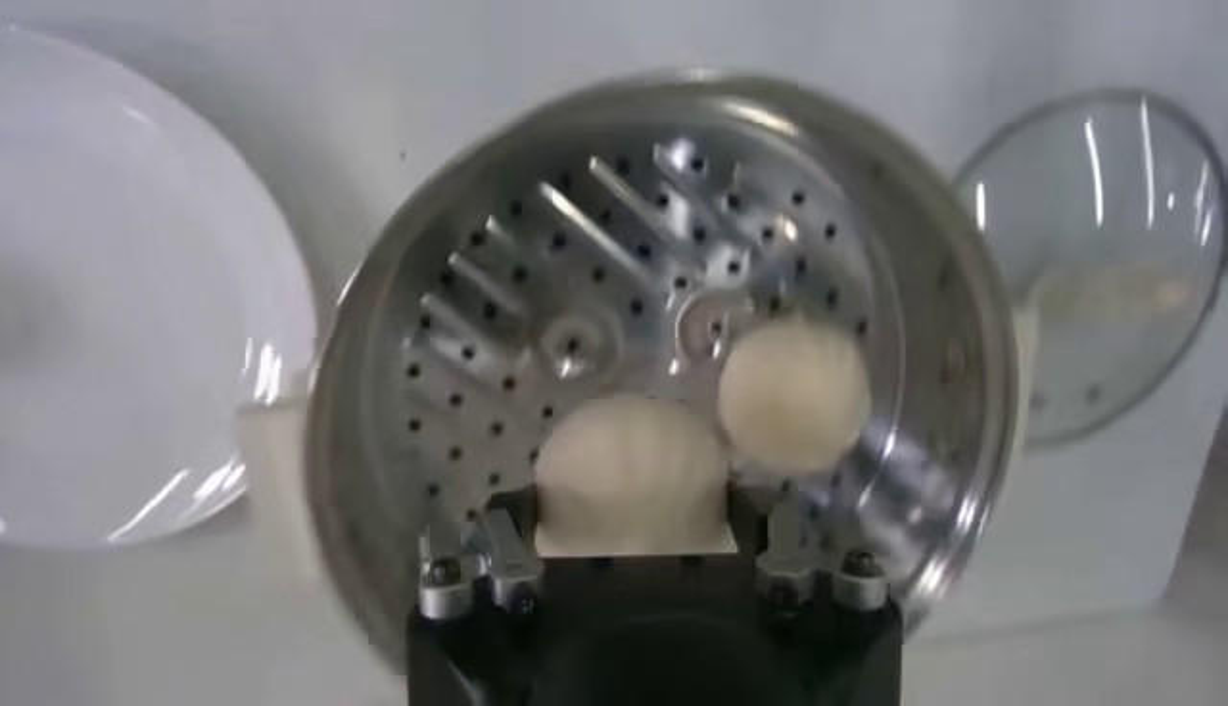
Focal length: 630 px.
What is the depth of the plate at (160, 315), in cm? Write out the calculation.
Physical size ≈ 28.9 cm
Opposite edges: (158, 89), (158, 536)
Size in pixels = 536 − 89 = 447 px
Distance = focal length × physical size / size in pixels = 630 × 28.9 / 447 = 40.7 cm
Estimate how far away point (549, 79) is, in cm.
40.9
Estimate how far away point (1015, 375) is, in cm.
27.3
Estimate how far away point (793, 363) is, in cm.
29.6
